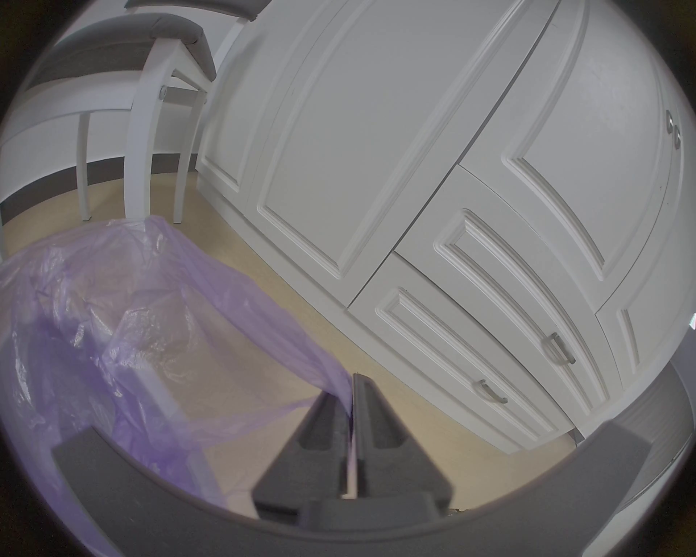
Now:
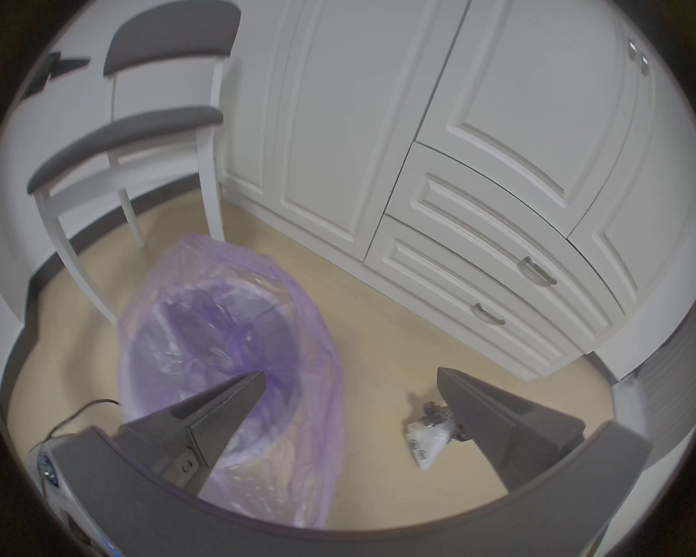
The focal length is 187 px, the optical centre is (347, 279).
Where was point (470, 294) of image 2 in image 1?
[476, 367]
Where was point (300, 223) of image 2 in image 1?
[274, 240]
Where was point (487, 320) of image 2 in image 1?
[487, 397]
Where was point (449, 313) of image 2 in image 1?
[444, 386]
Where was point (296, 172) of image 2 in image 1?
[285, 173]
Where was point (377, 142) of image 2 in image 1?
[406, 155]
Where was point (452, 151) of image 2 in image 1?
[502, 189]
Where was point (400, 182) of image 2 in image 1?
[425, 214]
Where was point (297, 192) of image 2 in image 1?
[280, 199]
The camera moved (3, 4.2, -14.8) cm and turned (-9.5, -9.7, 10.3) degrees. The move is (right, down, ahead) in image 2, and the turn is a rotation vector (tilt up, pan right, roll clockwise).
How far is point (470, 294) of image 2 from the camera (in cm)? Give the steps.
Same point in image 1: (476, 367)
Lens distortion: too large to triangulate
Depth: about 45.4 cm
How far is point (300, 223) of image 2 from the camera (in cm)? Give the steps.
Same point in image 1: (274, 240)
Lens distortion: small
Corrected for the turn = (274, 240) rotated by (9.5, 9.7, -10.3) degrees = (298, 220)
Parallax in y = 220 - 223 = -3 px, too small to triangulate
Depth: about 62.7 cm
